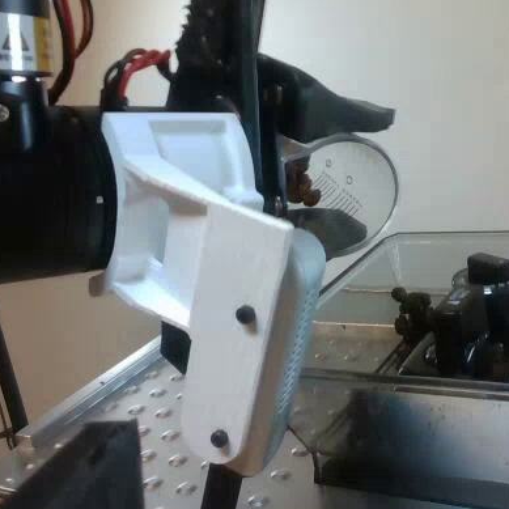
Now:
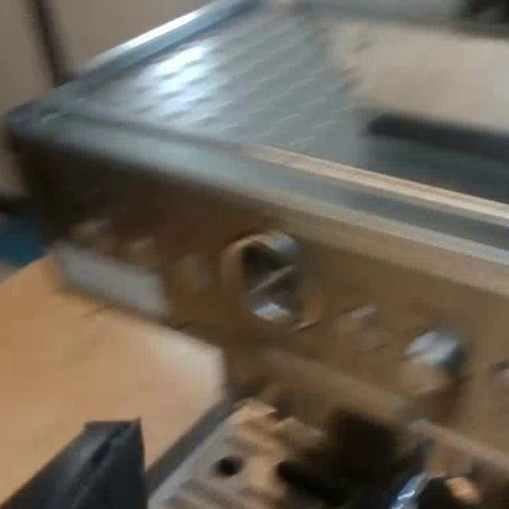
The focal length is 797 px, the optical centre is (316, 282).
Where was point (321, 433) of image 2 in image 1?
out of view
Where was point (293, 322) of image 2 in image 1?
out of view
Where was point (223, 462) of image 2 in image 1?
out of view
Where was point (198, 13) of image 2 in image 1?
[136, 356]
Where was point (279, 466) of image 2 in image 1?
out of view
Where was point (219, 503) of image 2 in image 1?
out of view
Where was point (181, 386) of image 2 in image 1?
out of view
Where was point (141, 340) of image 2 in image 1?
out of view
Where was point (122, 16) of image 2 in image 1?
[62, 319]
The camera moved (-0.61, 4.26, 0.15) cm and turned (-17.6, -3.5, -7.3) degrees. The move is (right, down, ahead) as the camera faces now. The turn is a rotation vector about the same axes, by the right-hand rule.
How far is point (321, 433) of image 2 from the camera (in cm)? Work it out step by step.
Same point in image 1: out of view, so can't triangulate
Depth by eye ≈ 55.9 cm
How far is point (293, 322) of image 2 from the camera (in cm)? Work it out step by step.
Same point in image 1: out of view, so can't triangulate
Depth by eye ≈ 32.6 cm
